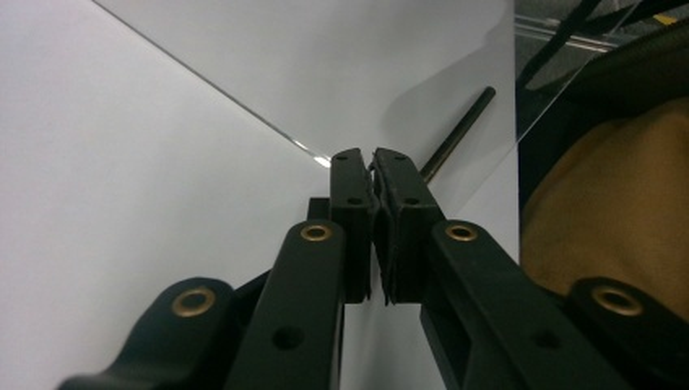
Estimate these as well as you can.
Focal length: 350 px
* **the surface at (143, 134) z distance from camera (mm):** 132
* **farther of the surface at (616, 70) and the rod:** surface at (616, 70)
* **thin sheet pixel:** (247, 103)
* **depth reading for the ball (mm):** not in frame
